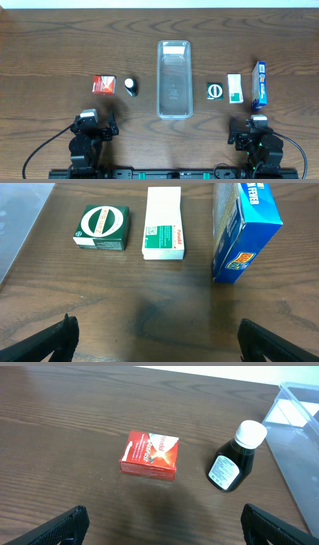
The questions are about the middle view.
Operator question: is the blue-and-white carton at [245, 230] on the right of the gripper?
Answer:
Yep
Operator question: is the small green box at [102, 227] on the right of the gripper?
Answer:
Nope
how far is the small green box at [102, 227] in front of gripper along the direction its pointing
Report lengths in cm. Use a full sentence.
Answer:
Along where the gripper points, the separation between its tips and the small green box at [102, 227] is 14.3 centimeters.
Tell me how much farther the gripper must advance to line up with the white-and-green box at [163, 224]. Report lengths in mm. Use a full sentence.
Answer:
Moving straight along its axis, the tool tip reaches the level of the white-and-green box at [163, 224] after 145 millimeters.
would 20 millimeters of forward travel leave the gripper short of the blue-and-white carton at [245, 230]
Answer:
Yep
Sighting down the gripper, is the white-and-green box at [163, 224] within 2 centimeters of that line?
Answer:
Nope
